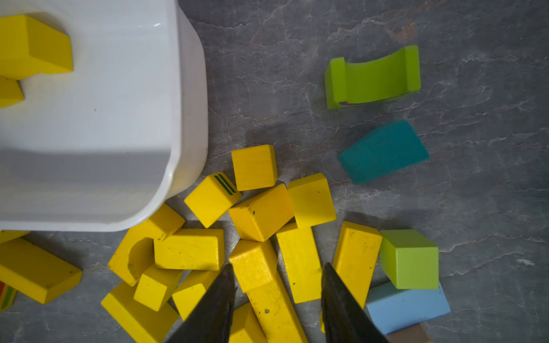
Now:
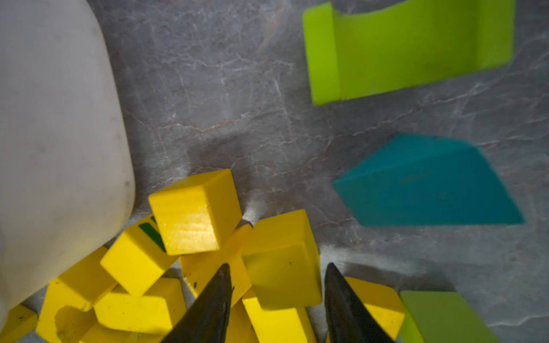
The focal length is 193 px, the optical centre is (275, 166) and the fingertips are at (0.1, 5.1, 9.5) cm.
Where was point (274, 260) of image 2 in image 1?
[308, 190]
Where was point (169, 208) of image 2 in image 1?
[244, 159]
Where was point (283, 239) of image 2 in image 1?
[312, 179]
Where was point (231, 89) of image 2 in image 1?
[279, 96]
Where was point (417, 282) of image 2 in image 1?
[389, 223]
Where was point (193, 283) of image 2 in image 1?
[252, 211]
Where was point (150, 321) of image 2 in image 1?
[201, 258]
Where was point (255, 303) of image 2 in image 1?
[285, 234]
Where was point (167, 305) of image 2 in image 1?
[218, 243]
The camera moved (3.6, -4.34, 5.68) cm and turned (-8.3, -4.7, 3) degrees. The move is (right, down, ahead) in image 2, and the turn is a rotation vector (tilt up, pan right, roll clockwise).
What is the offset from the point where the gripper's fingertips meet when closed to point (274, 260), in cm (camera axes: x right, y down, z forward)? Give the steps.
Same point in image 1: (308, 190)
Lens distortion: small
Corrected for the turn = (308, 190) rotated by (8.3, 4.7, -3) degrees = (325, 160)
Shift in y = 160 - 260 = -100 px
Pixels from centre = 160 - 166 = -6 px
Depth = (focal length · move down - pixels from centre · move ahead) / shift = (193 · (-4.34) - (-6) · 5.68) / (-100) = (-837.62 - (-34.08)) / (-100) = -803.54 / (-100) = 8.0 cm
Right of the camera ≈ -0.1 cm
Down from the camera ≈ 3.6 cm
Offset = (right, down, depth) - fingertips = (-0.1, 3.6, 8.0) - (0.1, 5.1, 9.5) = (-0.2, -1.5, -1.5) cm
Between the fingers? no
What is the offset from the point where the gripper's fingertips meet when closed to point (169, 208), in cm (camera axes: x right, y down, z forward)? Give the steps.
Same point in image 1: (244, 159)
Lens distortion: small
Corrected for the turn = (244, 159) rotated by (8.3, 4.7, -3) degrees = (259, 132)
Shift in x = 259 - 169 = 90 px
Pixels from centre = 259 - 275 = -16 px
Depth = (focal length · move right - pixels from centre · move ahead) / shift = (193 · 3.6 - (-16) · 5.68) / 90 = (694.8 - (-90.88)) / 90 = 785.68 / 90 = 8.7 cm
Right of the camera = (x - centre x) · depth / focal length = (169 - 275) · 8.7 / 193 = -4.8 cm
Down from the camera = (y - centre y) · depth / focal length = (208 - 166) · 8.7 / 193 = 1.9 cm
Offset = (right, down, depth) - fingertips = (-4.8, 1.9, 8.7) - (0.1, 5.1, 9.5) = (-4.9, -3.2, -0.8) cm
Between the fingers? no
